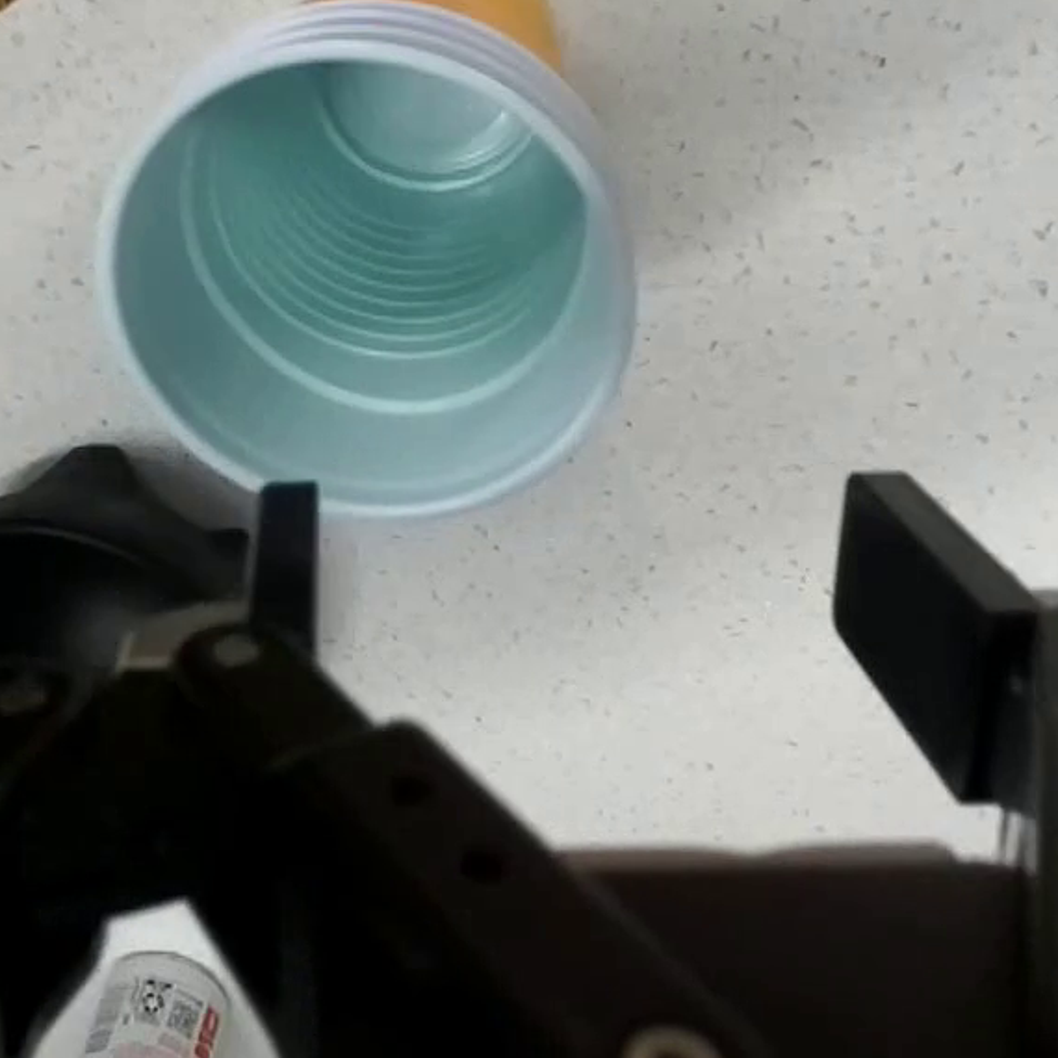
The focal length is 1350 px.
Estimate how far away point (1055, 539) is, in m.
0.40
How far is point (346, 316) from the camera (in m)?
0.30
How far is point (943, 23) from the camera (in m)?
0.32
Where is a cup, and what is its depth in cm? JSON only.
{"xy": [368, 283], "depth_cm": 30.8}
